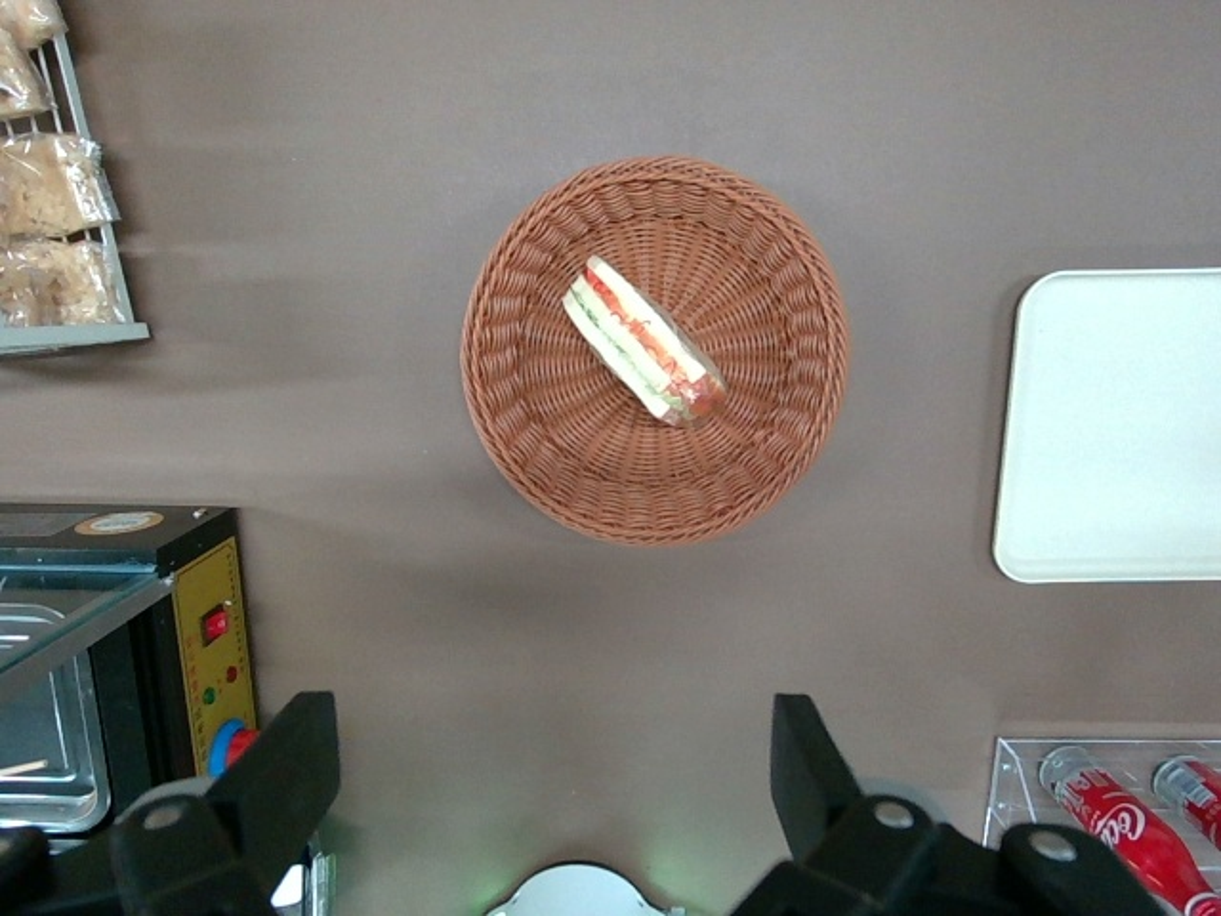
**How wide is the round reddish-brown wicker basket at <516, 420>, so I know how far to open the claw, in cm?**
I'd estimate 29.1 centimeters.

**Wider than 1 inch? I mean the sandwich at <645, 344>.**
yes

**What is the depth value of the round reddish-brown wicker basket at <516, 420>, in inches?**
23.6 inches.

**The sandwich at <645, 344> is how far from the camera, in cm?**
It's about 50.9 centimeters away.

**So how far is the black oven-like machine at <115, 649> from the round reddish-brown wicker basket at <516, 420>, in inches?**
Looks like 13.3 inches.

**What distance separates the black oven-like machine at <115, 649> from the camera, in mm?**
It's about 536 millimeters away.

